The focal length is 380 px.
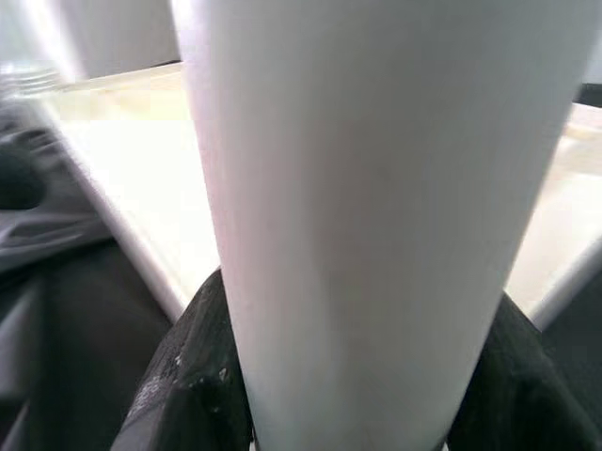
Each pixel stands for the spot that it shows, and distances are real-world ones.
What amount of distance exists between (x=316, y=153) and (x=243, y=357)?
0.04 m

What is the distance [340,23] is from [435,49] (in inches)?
0.41

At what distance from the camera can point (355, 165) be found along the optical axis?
4.8 centimetres

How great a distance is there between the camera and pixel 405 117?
4.5 centimetres

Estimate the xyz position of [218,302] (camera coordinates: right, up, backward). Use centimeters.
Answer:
(-1.5, -1.5, -6.8)

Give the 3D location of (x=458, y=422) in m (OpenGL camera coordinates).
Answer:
(0.026, -0.034, -0.063)

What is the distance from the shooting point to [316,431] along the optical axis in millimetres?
60

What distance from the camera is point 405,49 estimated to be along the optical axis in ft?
0.13

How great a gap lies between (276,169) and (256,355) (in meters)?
0.03

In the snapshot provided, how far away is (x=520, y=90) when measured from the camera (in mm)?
44

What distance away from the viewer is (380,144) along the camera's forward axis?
0.05 metres

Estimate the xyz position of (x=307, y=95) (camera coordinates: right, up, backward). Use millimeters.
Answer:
(1, 15, -46)

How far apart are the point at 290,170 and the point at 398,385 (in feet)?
0.11

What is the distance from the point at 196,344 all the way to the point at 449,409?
4.2 centimetres

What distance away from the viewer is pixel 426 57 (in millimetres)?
41

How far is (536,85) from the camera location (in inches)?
1.74

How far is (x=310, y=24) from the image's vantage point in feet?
0.13
